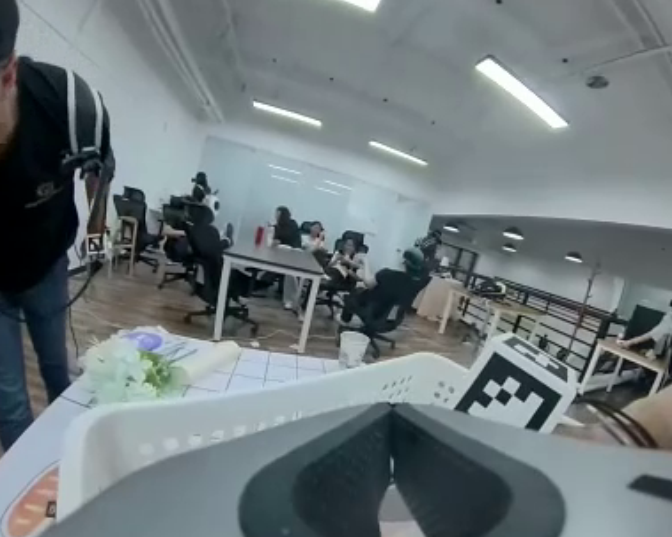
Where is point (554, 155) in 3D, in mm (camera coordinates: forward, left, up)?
(3110, -3268, 1804)

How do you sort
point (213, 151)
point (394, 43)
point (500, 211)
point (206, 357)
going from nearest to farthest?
point (206, 357)
point (394, 43)
point (500, 211)
point (213, 151)

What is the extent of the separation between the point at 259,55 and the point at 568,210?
5449mm

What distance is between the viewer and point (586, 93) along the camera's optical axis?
6.628 feet

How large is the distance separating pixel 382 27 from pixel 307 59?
1.589 m

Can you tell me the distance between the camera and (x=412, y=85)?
145.97 inches

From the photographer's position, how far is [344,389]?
234 millimetres

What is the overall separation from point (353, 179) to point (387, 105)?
1626 mm

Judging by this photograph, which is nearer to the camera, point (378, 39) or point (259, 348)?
point (259, 348)

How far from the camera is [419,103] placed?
13.623 ft

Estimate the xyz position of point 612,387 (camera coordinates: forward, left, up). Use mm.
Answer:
(2300, -3715, -1659)

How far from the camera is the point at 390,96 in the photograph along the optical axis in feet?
13.881

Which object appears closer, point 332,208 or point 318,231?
point 318,231

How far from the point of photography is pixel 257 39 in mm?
3433

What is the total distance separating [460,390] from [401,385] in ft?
0.466

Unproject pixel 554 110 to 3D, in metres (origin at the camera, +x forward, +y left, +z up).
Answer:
(1.839, -2.024, 1.566)

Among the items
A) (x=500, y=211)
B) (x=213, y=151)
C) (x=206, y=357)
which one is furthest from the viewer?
(x=213, y=151)

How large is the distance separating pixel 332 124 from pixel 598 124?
15.470ft

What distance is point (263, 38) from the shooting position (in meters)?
3.373

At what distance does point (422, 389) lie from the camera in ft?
1.013

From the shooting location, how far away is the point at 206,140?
5173mm

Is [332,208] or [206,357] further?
[332,208]

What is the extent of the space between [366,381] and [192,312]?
255.1 centimetres
